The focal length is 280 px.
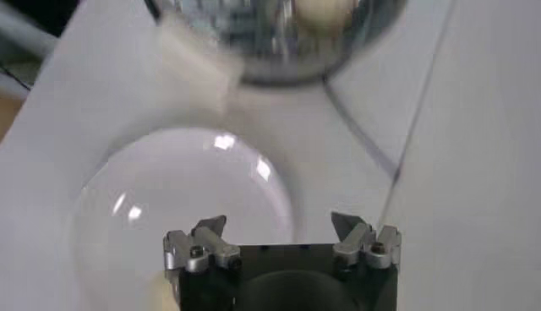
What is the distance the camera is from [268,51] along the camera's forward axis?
1.072 feet

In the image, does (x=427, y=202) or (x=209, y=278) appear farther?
(x=427, y=202)

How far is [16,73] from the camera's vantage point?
0.86m

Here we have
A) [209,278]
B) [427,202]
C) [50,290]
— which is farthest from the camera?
[427,202]

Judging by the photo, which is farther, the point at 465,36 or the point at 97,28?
the point at 465,36

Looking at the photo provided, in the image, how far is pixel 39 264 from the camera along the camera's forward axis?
1.258 feet

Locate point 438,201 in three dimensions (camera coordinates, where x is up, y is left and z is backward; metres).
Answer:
(-0.080, -0.324, -0.539)

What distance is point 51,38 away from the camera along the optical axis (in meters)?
0.83

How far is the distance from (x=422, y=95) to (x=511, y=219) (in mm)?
326

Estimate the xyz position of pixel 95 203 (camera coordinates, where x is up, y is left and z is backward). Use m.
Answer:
(-0.060, 0.249, -0.389)

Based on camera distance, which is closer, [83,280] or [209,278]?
[209,278]

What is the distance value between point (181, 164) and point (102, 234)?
147 millimetres

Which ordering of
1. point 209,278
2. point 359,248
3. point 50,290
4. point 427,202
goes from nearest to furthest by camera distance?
point 209,278 < point 359,248 < point 50,290 < point 427,202

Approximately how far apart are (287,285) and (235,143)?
1.065 feet

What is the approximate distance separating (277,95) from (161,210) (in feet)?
0.87

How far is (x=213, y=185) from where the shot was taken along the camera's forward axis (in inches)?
17.32

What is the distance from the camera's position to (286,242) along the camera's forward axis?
454mm

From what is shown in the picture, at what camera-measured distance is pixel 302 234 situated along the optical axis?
0.47 meters

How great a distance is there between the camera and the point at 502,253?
568mm

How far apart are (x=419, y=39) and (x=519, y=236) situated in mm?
461

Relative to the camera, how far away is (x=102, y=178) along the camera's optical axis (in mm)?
390

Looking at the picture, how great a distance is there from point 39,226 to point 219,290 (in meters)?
0.40

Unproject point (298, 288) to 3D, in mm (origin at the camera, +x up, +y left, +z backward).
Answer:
(-59, -12, -127)
